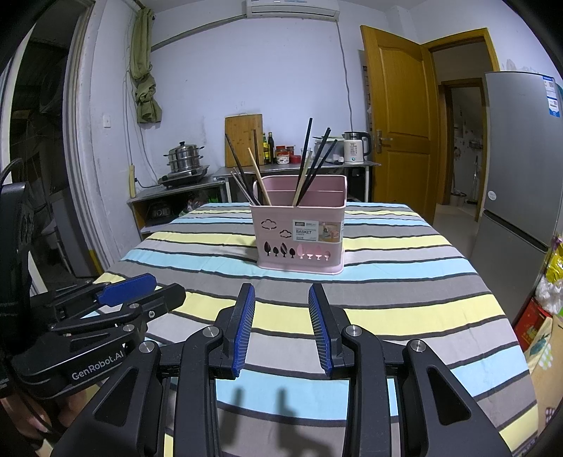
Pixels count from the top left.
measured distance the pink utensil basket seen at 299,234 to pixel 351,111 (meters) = 1.9
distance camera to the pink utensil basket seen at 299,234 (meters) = 0.3
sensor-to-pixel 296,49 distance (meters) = 1.4
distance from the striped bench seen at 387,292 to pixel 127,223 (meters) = 1.6
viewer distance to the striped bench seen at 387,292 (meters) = 0.3
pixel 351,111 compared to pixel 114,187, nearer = pixel 114,187
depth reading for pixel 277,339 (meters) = 0.2
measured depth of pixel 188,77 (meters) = 1.4
